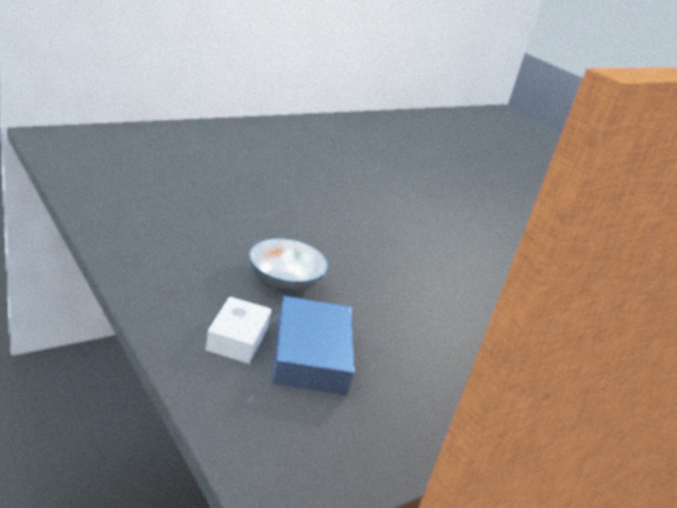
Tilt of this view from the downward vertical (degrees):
60
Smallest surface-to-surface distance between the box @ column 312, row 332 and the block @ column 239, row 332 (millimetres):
17
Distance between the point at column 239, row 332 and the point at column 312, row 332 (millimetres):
105
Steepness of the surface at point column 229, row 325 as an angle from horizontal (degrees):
1
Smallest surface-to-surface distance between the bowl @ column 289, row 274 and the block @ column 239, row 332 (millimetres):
70
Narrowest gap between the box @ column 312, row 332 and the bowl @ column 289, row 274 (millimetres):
41
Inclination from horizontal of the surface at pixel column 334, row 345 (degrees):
0
